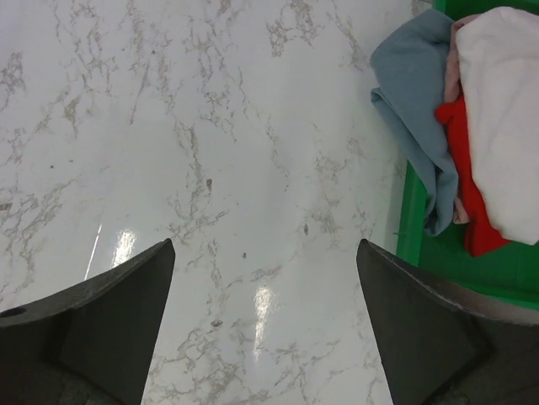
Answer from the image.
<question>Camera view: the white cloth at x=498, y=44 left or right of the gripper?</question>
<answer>right</answer>
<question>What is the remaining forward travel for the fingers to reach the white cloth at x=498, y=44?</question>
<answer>23.8 centimeters</answer>
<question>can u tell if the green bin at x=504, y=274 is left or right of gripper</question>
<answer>right</answer>
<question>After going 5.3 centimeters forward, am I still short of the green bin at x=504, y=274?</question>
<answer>yes</answer>
